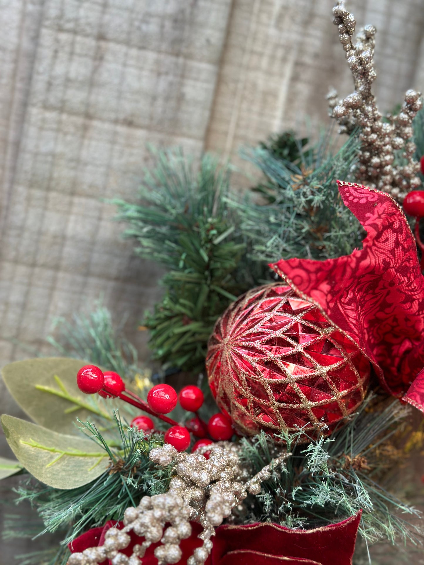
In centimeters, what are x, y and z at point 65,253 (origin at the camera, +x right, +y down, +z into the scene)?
(-20, -4, 59)

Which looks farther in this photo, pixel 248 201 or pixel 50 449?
pixel 248 201

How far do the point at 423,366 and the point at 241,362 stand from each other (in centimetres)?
15

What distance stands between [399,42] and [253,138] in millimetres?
233

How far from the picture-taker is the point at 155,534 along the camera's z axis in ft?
0.88

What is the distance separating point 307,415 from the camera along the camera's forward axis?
0.34 m

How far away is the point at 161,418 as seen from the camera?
0.37m

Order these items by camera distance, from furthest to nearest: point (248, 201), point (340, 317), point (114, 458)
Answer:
point (248, 201) → point (114, 458) → point (340, 317)

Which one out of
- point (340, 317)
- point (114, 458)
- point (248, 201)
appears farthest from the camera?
point (248, 201)

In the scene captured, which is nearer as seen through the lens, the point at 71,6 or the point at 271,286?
the point at 271,286

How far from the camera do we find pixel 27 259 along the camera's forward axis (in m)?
0.58

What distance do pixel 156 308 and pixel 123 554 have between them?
10.6 inches

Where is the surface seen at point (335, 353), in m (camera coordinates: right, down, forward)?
(0.09, 0.05, 0.33)

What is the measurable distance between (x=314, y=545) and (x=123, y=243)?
41 centimetres

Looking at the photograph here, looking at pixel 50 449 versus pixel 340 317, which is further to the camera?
pixel 50 449

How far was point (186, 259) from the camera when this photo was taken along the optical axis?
1.57 ft

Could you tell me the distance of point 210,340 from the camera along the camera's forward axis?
15.3 inches

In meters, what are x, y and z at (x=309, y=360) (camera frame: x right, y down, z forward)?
(0.07, 0.06, 0.33)

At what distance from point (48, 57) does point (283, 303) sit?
44 cm

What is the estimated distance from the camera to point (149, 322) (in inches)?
19.8

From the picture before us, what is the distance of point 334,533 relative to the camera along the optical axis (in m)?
0.31

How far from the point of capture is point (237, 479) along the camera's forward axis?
36 cm

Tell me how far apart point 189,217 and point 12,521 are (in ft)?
1.28
